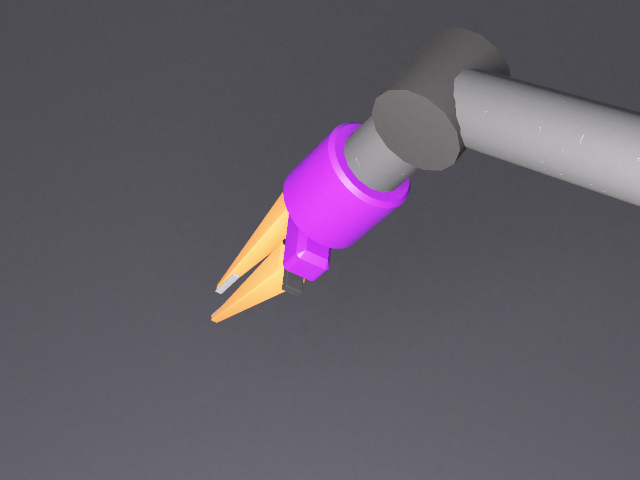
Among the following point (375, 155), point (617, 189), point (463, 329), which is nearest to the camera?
point (617, 189)

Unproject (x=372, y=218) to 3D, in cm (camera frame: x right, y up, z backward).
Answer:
(3.3, 1.4, -67.6)

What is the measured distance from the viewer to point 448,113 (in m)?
0.591

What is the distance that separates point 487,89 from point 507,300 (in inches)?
22.63

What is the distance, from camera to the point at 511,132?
56.8 centimetres

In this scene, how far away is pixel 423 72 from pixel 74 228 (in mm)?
712

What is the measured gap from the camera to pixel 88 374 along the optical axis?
3.590ft

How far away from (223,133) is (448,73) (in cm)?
73.8

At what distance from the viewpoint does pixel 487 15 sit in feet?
4.716

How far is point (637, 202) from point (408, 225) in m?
0.679

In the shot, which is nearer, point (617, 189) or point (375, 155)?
point (617, 189)

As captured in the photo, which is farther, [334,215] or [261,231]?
[261,231]

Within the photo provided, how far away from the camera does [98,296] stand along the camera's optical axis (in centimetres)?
115.9

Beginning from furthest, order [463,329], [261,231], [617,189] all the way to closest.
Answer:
[463,329] > [261,231] > [617,189]

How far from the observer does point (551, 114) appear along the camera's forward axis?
1.816 feet

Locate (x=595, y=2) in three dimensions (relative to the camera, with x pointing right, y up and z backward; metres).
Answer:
(0.370, 0.319, -1.445)

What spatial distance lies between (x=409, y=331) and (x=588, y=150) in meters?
0.594

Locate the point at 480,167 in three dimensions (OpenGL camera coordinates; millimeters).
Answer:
(187, 85, -1257)

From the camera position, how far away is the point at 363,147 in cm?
65.1

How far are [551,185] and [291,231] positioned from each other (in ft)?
1.953

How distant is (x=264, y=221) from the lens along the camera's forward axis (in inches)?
30.62

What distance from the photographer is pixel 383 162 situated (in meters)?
0.647
